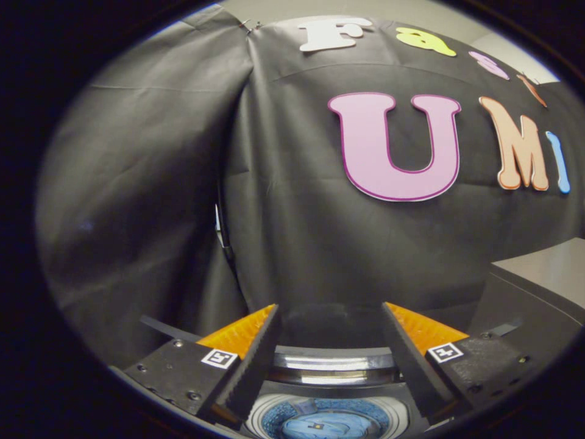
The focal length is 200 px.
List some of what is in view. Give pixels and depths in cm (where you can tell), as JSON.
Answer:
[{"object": "raised dark lid", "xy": [333, 326], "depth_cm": 31.4}, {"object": "washing machine", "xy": [327, 420]}]

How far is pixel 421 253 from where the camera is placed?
277 millimetres

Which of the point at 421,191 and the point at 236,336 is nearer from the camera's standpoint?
the point at 236,336

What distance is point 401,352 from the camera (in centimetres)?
7.1

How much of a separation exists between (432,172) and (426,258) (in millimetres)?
169

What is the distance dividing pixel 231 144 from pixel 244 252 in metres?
0.224

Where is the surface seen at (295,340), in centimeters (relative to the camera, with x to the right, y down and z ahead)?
(-0.8, 27.8, 33.5)

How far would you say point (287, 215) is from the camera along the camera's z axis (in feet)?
1.048

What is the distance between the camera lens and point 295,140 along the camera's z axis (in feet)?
1.019

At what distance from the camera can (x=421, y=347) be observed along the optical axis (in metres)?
0.061

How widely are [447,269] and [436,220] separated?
0.356ft

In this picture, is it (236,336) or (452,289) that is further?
(452,289)

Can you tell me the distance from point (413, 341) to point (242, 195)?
32.1 cm

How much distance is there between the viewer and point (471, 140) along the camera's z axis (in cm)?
23.1

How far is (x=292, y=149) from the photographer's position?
312 mm

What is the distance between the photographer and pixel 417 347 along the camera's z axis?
62 millimetres

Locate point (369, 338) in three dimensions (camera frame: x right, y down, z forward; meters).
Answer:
(0.136, 0.263, 0.299)
